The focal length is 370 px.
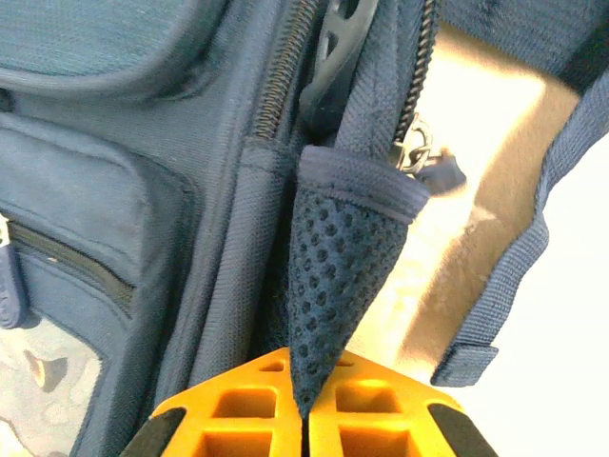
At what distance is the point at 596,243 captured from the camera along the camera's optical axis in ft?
0.365

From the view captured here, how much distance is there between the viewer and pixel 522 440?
11.7 cm

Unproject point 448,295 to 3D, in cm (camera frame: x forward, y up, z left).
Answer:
(12.8, -2.3, -5.1)

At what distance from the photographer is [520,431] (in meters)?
0.117

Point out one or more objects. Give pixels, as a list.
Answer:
- backpack (114, 190)

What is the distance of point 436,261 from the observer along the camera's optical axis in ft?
0.425

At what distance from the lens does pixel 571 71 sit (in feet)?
0.355

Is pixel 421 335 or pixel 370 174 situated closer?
pixel 370 174

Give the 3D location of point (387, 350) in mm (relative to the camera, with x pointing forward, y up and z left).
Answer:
(135, -44, -31)

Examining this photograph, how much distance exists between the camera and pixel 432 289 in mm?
130

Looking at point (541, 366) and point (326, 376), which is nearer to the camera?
point (326, 376)

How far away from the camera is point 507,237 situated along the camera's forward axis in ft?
0.394

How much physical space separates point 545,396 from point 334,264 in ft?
0.320

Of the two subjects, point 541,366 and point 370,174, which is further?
point 541,366

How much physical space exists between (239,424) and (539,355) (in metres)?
0.102

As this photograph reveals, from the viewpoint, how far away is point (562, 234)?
0.115 m

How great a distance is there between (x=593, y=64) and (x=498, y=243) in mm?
57

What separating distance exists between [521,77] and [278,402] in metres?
0.117
